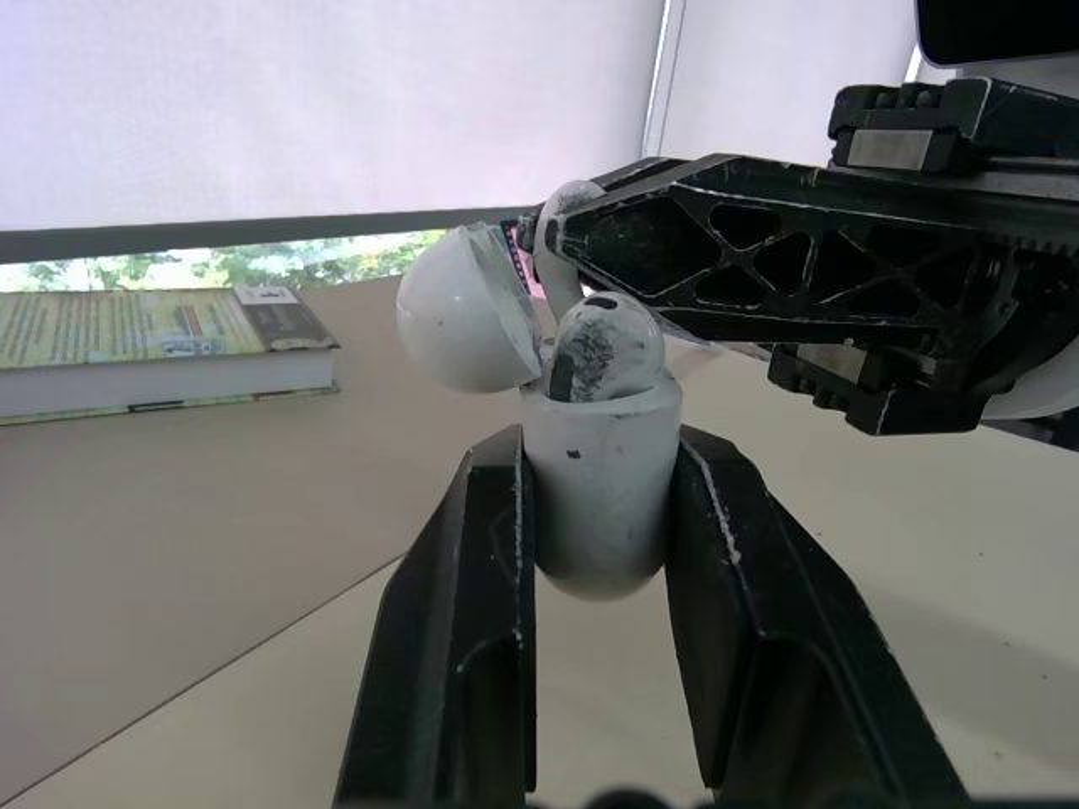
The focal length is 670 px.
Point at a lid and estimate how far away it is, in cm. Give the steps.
Pixel: (467, 310)
Opposite edges: (434, 244), (497, 392)
Span in pixels = √((497 − 434)² + (392 − 244)²) = 161 px
True span ≈ 1.9 cm
Distance from the camera = focal length × true span / span in pixels = 670 × 1.9 / 161 = 7.9 cm
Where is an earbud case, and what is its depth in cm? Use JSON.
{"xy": [594, 525], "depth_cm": 8.0}
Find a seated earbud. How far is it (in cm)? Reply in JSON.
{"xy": [597, 353], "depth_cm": 8.0}
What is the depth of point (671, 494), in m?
0.09
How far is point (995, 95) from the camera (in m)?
0.10
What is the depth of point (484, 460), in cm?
8.2
